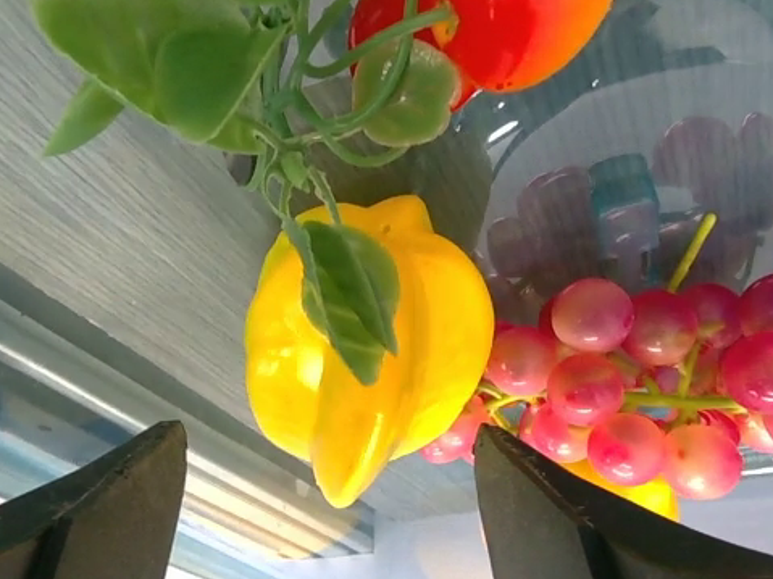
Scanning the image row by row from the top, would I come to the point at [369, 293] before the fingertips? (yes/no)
Yes
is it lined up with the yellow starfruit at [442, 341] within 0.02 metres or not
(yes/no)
No
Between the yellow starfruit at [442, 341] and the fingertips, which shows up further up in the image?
The yellow starfruit at [442, 341]
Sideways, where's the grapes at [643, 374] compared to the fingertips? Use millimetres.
Right by 79 millimetres
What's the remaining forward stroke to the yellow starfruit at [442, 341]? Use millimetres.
13 millimetres
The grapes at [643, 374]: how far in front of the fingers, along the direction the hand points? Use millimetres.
16 millimetres
